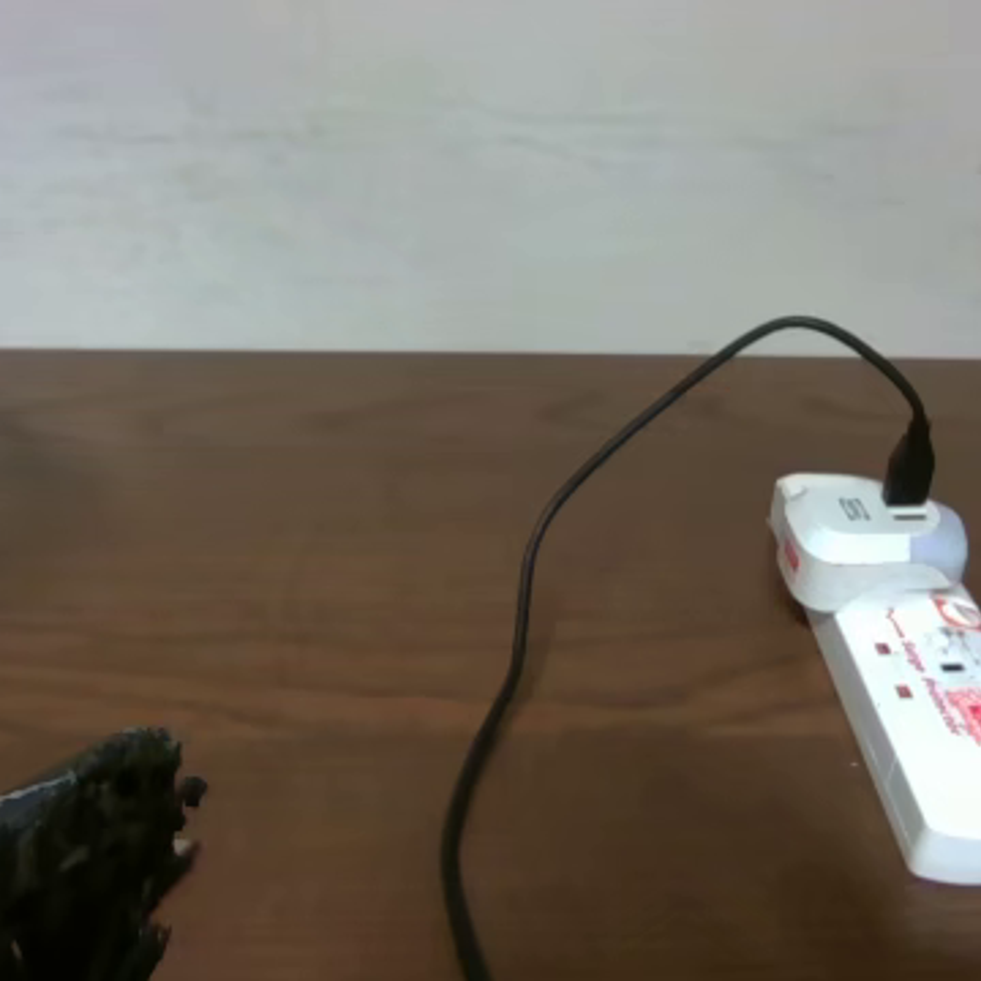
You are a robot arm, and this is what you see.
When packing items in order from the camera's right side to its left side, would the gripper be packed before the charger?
No.
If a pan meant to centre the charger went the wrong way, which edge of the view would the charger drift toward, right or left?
Right.
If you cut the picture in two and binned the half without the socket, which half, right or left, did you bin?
Left.
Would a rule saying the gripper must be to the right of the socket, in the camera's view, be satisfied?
No.
